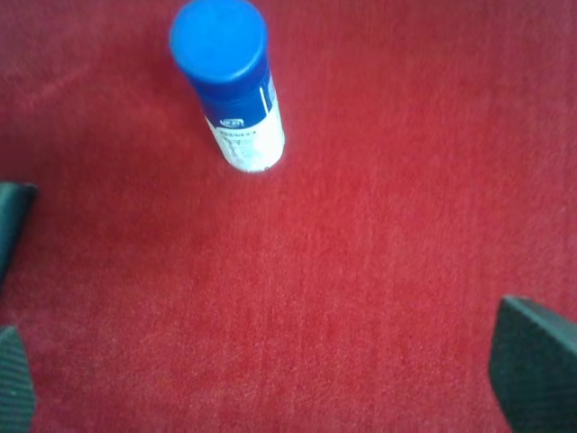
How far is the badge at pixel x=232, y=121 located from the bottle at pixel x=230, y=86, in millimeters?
50 millimeters

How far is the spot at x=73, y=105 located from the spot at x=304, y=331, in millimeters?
265 millimeters

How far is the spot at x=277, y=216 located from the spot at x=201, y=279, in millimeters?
77 millimeters

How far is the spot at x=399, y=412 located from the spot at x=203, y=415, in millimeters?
147 millimeters

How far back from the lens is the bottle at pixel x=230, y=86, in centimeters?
28.6 centimeters

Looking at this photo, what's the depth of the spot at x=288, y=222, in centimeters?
43.9 centimeters

